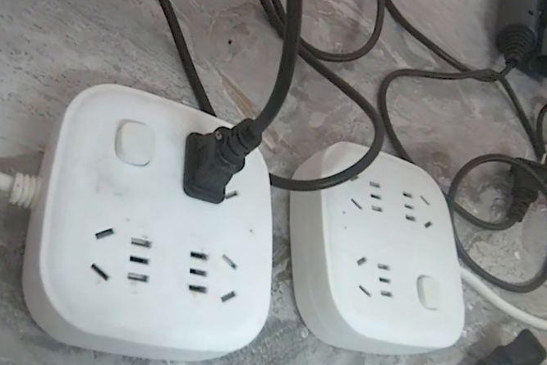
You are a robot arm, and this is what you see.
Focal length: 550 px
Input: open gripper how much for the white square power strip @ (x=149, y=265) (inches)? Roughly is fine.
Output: 4 in.
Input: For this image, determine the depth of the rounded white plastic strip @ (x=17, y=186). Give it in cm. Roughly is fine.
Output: 20 cm.
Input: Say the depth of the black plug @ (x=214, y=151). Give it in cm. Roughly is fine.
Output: 21 cm.
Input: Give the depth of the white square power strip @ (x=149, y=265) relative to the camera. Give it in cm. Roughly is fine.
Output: 20 cm.
